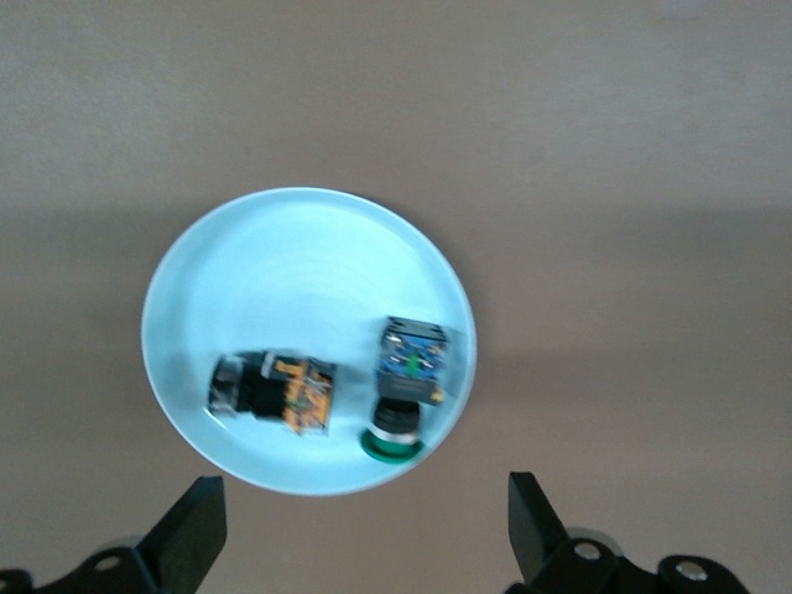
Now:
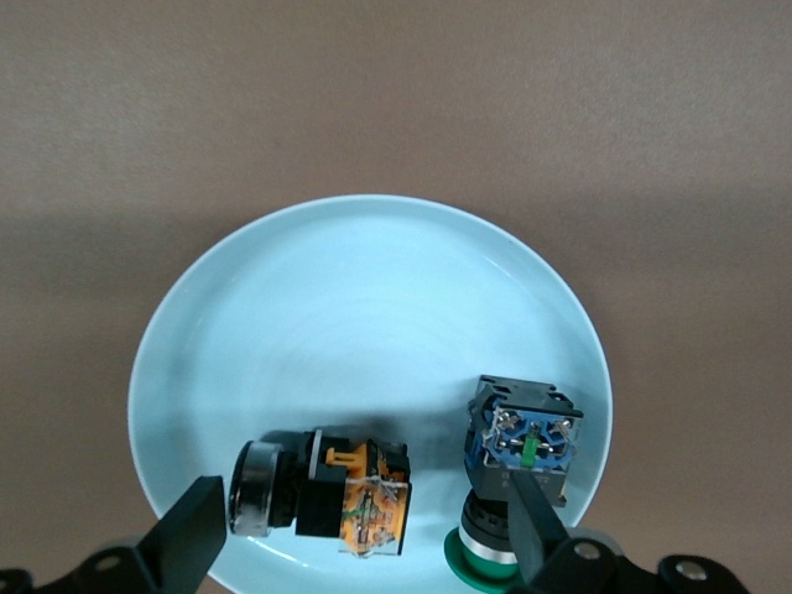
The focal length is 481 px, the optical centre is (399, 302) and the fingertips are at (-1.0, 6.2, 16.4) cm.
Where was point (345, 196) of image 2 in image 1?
[294, 187]
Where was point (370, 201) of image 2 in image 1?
[312, 192]
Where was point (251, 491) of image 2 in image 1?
[224, 385]
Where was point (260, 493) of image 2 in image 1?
[230, 387]
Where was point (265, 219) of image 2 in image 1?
[238, 201]
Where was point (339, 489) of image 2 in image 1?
[282, 384]
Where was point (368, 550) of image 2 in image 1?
[303, 430]
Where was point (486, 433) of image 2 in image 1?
[384, 351]
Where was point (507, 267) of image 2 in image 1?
[406, 242]
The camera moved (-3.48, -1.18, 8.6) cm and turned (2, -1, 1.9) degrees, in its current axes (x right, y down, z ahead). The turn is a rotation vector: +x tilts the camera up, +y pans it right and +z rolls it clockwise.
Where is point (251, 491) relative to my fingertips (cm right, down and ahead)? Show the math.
Match in image 1: (224, 385)
Lens distortion: small
With the camera's turn undone = (224, 385) rotated by (-2, 1, -1.9) degrees = (235, 407)
Disparity in y = 407 - 491 = -84 px
Pixels from centre = 407 - 302 = 105 px
Depth = (focal length * move down - pixels from centre * move ahead) / disparity = (481 * (-1.18) - 105 * 8.6) / (-84) = (-567.58 - 903) / (-84) = -1470.58 / (-84) = 17.5 cm
Right of the camera = (x - centre x) * depth / focal length = (251 - 399) * 17.5 / 481 = -5.4 cm
Down from the camera = (y - centre y) * depth / focal length = (491 - 302) * 17.5 / 481 = 6.9 cm
From the fingertips = (right, down, depth) - fingertips = (-5.4, 6.9, 17.5) - (-1.0, 6.2, 16.4) = (-4.4, 0.7, 1.1) cm
Between the fingers? maybe
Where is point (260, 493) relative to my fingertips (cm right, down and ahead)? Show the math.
Match in image 1: (230, 387)
Lens distortion: small
With the camera's turn undone = (230, 387) rotated by (-2, 1, -1.9) degrees = (241, 409)
Disparity in y = 409 - 493 = -84 px
Pixels from centre = 409 - 302 = 107 px
Depth = (focal length * move down - pixels from centre * move ahead) / disparity = (481 * (-1.18) - 107 * 8.6) / (-84) = (-567.58 - 920.2) / (-84) = -1487.78 / (-84) = 17.7 cm
Right of the camera = (x - centre x) * depth / focal length = (260 - 399) * 17.7 / 481 = -5.1 cm
Down from the camera = (y - centre y) * depth / focal length = (493 - 302) * 17.7 / 481 = 7.0 cm
From the fingertips = (right, down, depth) - fingertips = (-5.1, 7.0, 17.7) - (-1.0, 6.2, 16.4) = (-4.1, 0.8, 1.3) cm
Between the fingers? maybe
